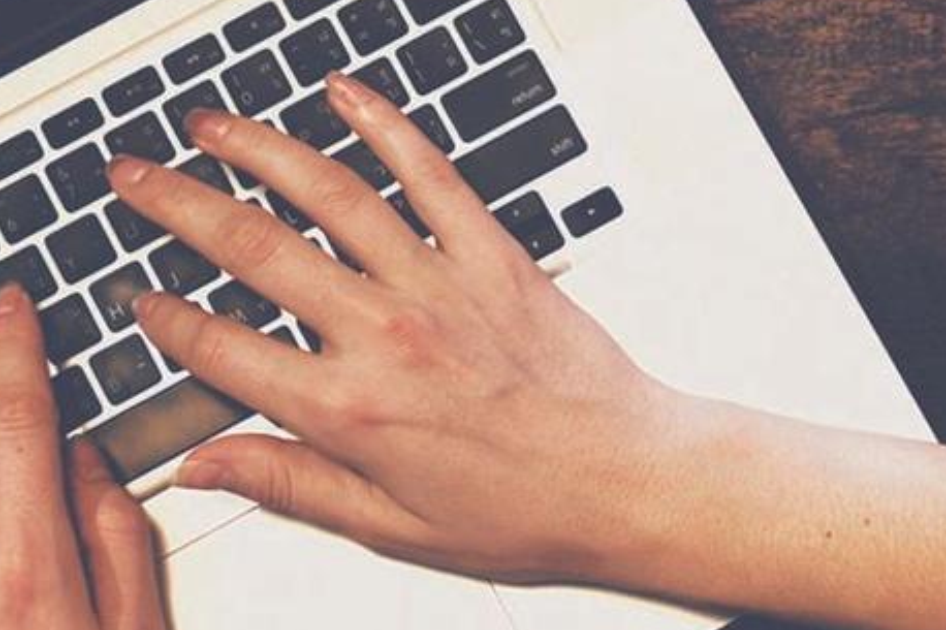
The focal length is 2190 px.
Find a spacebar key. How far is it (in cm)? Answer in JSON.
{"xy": [166, 428], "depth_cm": 62.3}
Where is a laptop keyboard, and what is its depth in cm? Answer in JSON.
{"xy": [106, 242], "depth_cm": 62.6}
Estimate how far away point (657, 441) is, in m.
0.61
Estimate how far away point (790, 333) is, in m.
0.62
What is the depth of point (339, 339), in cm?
61.9
